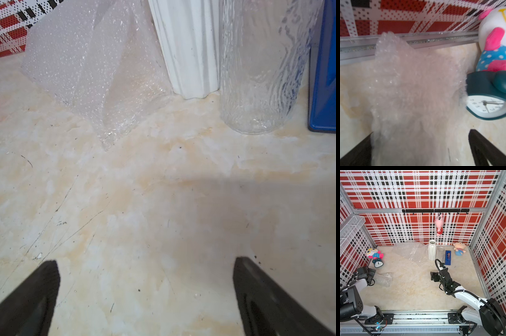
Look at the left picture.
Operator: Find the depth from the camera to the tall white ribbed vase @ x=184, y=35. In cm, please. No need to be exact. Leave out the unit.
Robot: 23
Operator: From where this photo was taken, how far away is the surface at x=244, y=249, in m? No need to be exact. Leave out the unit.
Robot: 0.22
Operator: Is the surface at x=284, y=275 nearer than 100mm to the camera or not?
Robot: no
